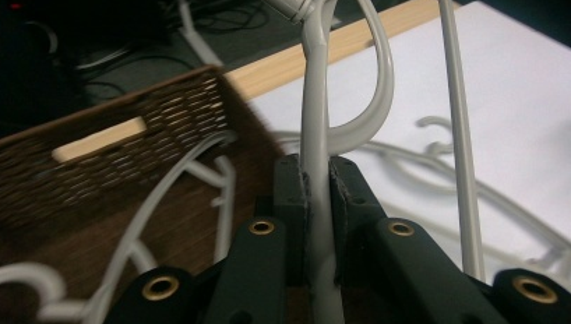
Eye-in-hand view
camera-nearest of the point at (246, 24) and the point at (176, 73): point at (176, 73)
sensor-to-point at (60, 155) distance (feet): 1
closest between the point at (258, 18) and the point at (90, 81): point at (90, 81)
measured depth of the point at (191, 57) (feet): 5
